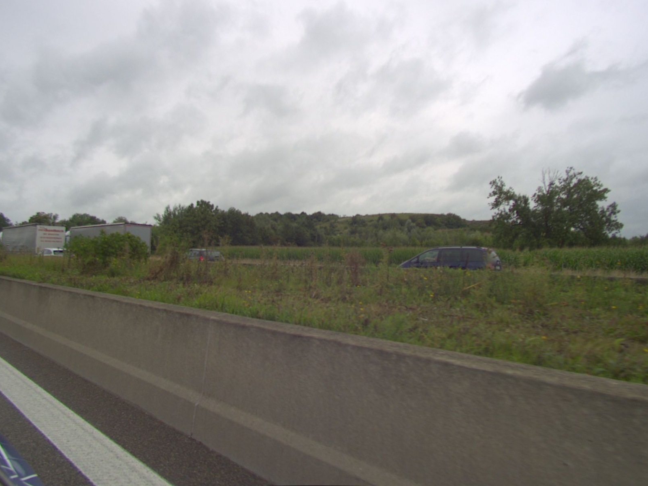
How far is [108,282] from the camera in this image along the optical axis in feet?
23.8

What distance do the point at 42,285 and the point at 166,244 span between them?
6.78 ft

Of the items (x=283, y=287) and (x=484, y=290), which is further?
(x=283, y=287)

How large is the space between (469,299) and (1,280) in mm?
8304

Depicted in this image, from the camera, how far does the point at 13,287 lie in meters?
7.06

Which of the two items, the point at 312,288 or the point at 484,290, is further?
the point at 312,288

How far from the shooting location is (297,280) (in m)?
6.34

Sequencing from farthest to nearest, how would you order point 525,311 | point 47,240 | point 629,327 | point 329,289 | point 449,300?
point 47,240 → point 329,289 → point 449,300 → point 525,311 → point 629,327

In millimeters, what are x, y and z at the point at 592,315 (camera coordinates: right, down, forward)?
(2230, 585, 3407)

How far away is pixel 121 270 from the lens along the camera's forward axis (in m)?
8.34

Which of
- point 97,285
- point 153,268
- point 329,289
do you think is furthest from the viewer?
point 153,268

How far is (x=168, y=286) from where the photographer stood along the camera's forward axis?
6.61 m

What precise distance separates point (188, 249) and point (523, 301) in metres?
5.42

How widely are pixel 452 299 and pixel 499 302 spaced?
2.02ft

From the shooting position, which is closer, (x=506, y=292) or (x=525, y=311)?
(x=525, y=311)

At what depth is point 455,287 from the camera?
16.1ft

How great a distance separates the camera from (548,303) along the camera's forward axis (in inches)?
139

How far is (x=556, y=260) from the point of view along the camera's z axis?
3.50 metres

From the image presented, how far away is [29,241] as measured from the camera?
40786mm

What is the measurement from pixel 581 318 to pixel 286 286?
3520 mm

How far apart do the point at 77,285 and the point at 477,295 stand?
584 centimetres

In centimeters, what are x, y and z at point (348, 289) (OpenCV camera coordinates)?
(29, 55, 492)

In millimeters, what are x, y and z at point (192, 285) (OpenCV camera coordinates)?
(-2099, 655, 6396)
